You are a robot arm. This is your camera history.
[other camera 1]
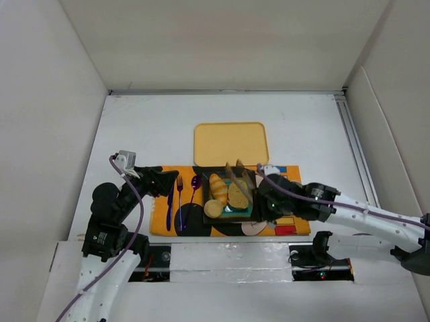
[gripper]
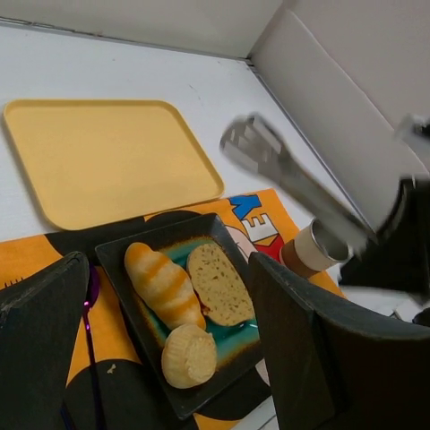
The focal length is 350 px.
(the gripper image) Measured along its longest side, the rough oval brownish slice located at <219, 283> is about 113 millimeters.
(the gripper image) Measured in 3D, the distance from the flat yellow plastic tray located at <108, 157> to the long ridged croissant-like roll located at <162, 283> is 223 millimeters.
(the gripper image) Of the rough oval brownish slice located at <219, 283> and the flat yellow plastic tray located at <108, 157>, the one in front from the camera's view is the rough oval brownish slice.
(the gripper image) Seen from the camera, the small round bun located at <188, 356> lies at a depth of 344 millimeters.
